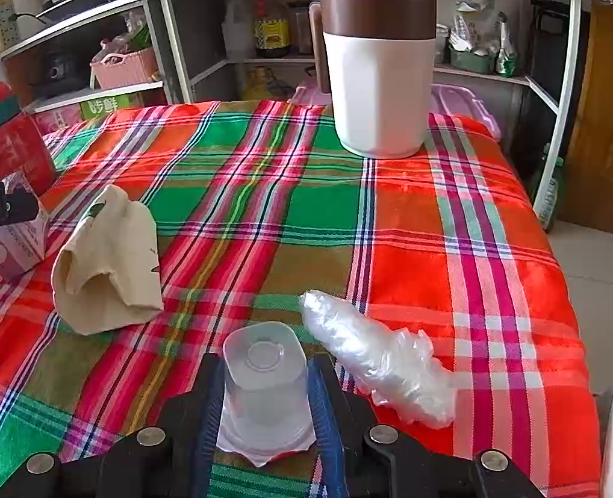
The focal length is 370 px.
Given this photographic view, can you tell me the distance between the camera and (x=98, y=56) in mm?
880

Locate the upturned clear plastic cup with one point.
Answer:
[262,381]

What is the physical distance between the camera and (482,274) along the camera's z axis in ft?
0.598

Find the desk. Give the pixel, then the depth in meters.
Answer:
(415, 207), 0.226 meters

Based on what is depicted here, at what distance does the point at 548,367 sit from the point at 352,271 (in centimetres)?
10.9

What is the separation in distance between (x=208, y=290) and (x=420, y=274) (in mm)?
108

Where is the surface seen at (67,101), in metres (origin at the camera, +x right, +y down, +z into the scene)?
(-0.780, -0.516, 0.983)

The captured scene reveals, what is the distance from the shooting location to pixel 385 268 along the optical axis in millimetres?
188

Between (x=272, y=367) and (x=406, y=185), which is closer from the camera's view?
(x=272, y=367)

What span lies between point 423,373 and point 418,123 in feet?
0.679

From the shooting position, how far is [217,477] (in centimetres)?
11.5

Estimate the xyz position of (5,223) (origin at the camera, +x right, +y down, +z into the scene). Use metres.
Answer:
(-0.170, -0.018, 0.161)

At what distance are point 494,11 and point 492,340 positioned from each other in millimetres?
1126

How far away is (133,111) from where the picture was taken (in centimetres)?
37.8

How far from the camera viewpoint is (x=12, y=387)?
13.8 centimetres

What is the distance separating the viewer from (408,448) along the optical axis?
0.072 meters

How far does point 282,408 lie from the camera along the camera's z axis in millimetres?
119

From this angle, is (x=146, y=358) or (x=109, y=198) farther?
(x=109, y=198)

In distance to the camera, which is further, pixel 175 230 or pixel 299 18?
pixel 299 18
